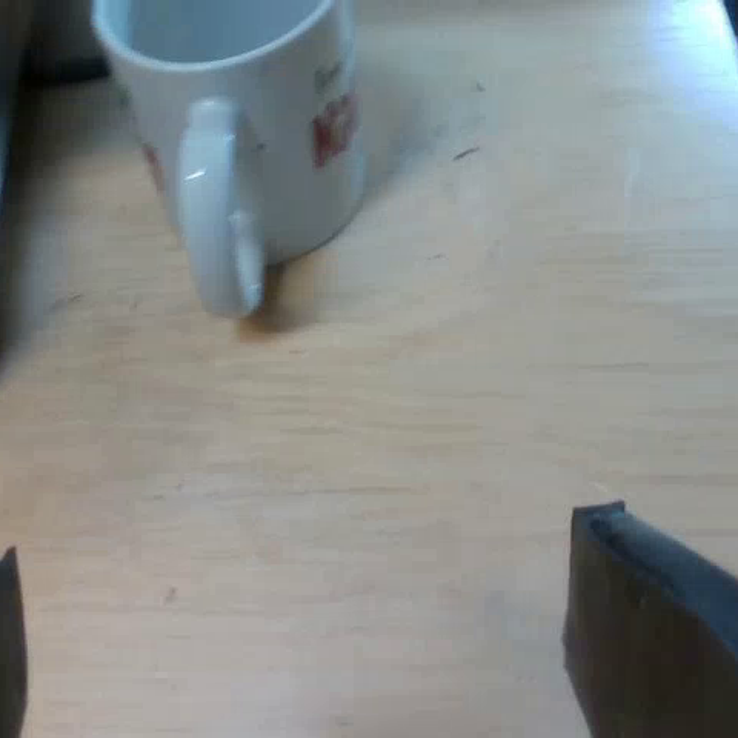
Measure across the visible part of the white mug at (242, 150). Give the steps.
True size ≈ 7.9 cm
Edge pixels: (150, 161), (363, 136)
Apparent size = √((363 − 150)² + (161 − 136)²) = 214 px
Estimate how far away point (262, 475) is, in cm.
31.1
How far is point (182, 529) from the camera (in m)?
0.306
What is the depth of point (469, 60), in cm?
39.7
